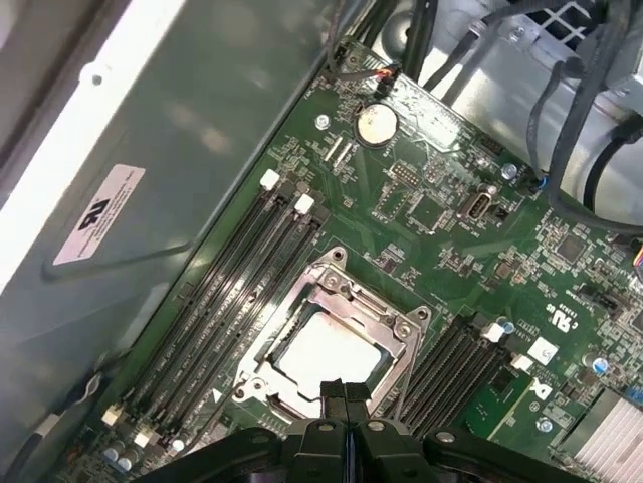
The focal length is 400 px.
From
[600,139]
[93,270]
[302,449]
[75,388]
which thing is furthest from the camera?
[600,139]

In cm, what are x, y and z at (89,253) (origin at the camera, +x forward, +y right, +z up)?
(11.2, -6.6, -0.2)

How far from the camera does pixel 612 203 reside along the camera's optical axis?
0.22m

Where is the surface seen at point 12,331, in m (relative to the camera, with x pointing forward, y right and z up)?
(0.102, -0.080, -0.022)

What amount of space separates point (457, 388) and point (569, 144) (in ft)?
0.44

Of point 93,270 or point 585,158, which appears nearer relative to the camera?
point 93,270

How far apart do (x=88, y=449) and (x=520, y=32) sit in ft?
1.11

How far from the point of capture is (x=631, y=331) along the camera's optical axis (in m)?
0.22

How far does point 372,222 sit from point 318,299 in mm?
50

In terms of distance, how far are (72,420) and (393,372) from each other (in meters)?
0.17

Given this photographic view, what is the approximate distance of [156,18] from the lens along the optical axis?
62mm

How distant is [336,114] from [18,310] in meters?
0.16

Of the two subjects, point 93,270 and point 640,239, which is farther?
point 640,239

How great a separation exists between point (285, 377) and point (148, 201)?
0.418ft

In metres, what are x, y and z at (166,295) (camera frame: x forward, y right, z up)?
(0.220, -0.086, -0.027)

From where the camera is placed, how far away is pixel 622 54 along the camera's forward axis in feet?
0.43

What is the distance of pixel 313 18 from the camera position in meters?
0.16

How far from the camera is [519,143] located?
221 mm

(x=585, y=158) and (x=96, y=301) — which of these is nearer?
(x=96, y=301)

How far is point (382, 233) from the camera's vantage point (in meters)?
0.21

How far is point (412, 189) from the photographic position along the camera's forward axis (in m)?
0.21

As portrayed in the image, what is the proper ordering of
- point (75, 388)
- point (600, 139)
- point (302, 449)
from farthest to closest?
1. point (600, 139)
2. point (75, 388)
3. point (302, 449)

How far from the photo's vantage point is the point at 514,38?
0.22 m
